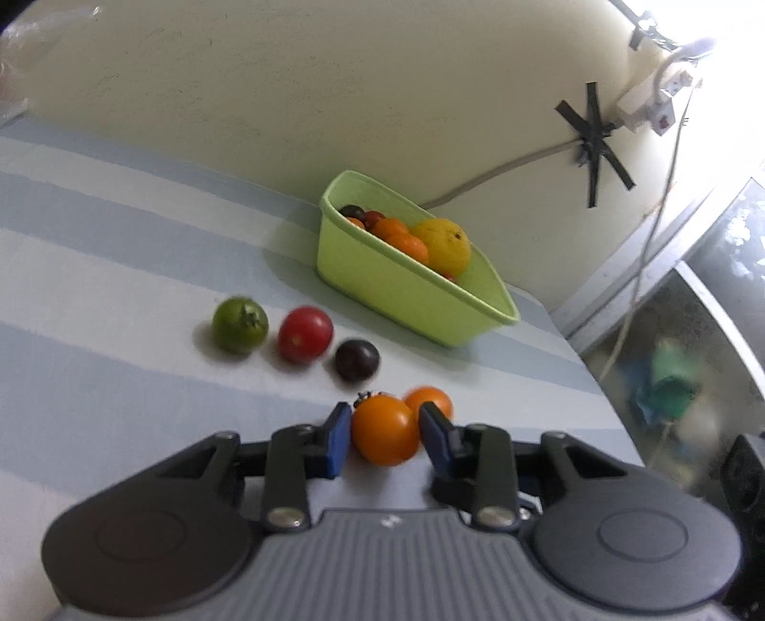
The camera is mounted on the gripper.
1. the depth at the green tomato seen at column 239, row 325?
15.1 centimeters.
2. the depth at the red tomato seen at column 305, row 334?
17.0 centimeters.
3. the depth at the orange tomato seen at column 385, row 432?
14.4 centimeters.
4. the depth at the light green basket seen at column 397, row 287?
23.9 centimeters.
5. the depth at the power strip seen at column 646, row 101?
28.2 centimeters.
6. the depth at the yellow citrus seen at column 442, row 243?
32.0 centimeters.
